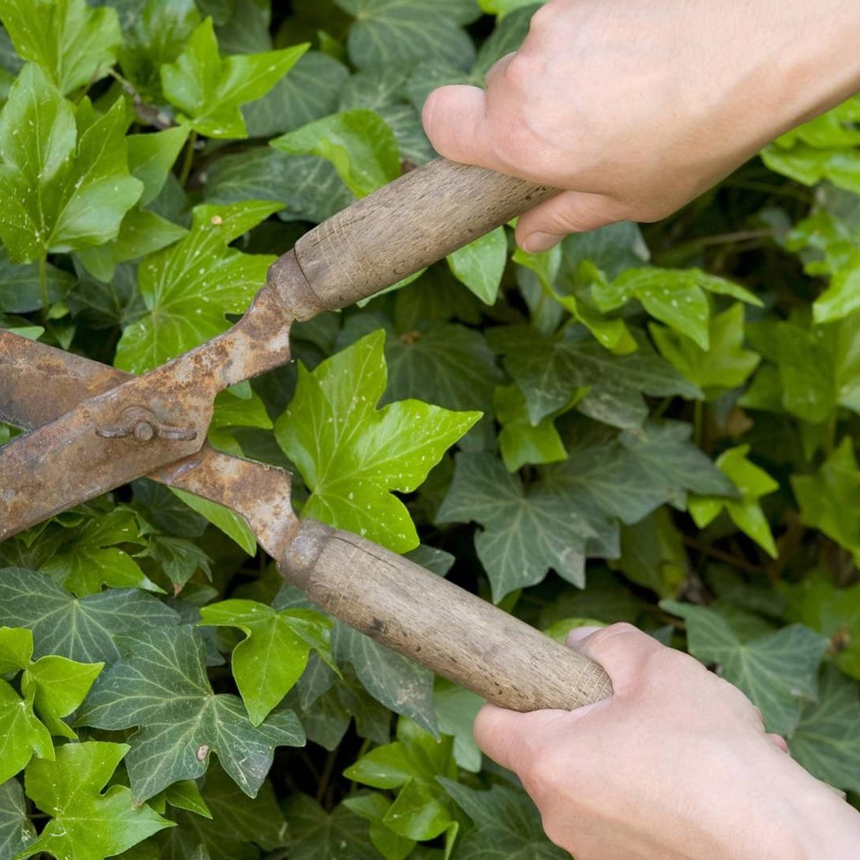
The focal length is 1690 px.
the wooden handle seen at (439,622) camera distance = 688mm.
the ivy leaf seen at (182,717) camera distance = 743mm.
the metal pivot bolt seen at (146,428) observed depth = 704mm.
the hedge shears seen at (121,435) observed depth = 705mm.
